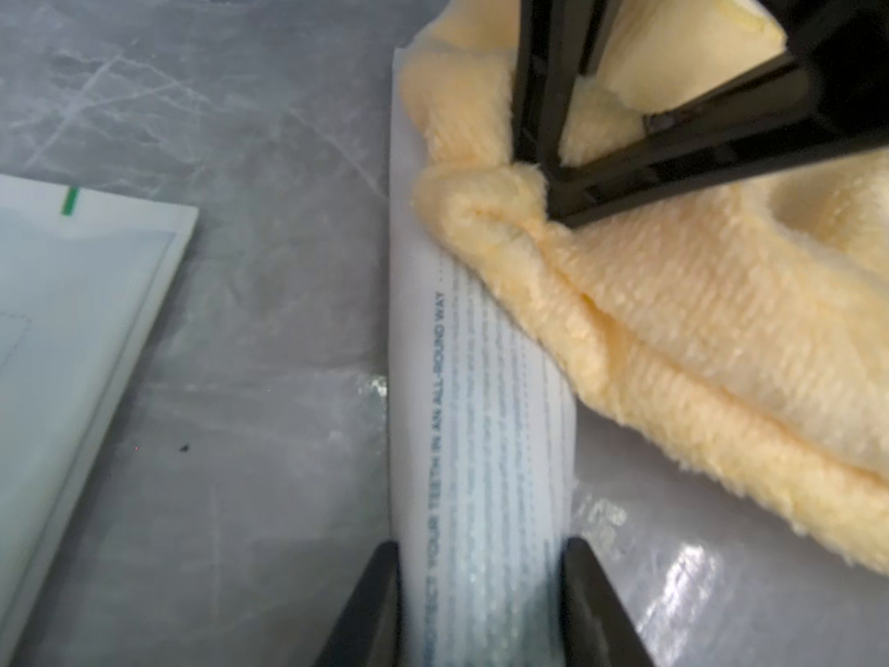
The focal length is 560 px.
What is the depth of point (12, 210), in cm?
10.9
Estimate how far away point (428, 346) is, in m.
0.10
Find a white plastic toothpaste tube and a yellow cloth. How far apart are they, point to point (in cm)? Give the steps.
White plastic toothpaste tube: at (482, 402), depth ≈ 9.5 cm
Yellow cloth: at (773, 318), depth ≈ 9.0 cm
Offset in the image plane ≈ 4.9 cm
Depth offset = 9.5 - 9.0 = 0.5 cm
Total distance = √(offset in the image plane² + depth offset²) = √(4.9² + 0.5²) = 4.9 cm
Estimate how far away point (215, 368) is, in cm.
10.5
